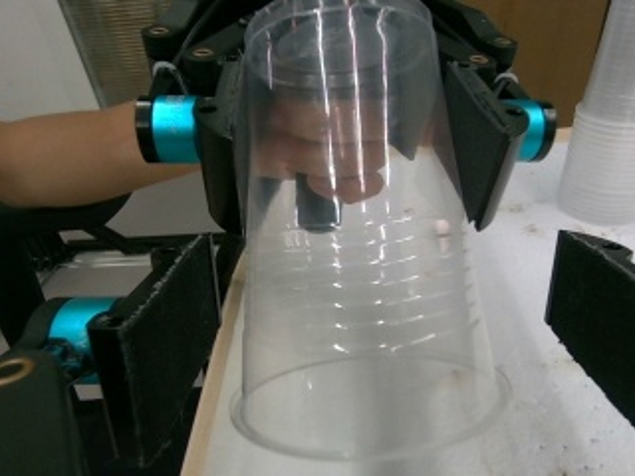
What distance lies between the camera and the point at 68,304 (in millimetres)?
80

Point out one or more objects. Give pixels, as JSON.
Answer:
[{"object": "cup", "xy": [364, 288]}]

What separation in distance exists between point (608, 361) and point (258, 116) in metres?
0.08

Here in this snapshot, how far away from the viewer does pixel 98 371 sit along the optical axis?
6.5 centimetres

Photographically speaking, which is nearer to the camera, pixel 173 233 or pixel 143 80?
pixel 173 233

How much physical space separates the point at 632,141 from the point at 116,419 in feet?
1.23

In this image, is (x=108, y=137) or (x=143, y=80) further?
(x=143, y=80)

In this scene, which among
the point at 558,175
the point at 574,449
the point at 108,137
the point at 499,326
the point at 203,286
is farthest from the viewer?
the point at 558,175

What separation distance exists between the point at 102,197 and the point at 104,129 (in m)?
0.07

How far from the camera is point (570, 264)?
0.294 feet

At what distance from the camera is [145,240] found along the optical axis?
165.7 centimetres

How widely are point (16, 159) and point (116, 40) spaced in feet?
7.24

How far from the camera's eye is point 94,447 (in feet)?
1.22

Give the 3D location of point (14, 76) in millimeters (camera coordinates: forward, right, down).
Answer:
(2356, -1608, -863)

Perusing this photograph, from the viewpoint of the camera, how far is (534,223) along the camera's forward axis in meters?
0.37

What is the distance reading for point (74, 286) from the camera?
1.55 metres

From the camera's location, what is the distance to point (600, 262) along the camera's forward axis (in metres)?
0.08

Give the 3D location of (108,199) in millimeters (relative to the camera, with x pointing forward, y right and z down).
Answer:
(402, -190, -35)
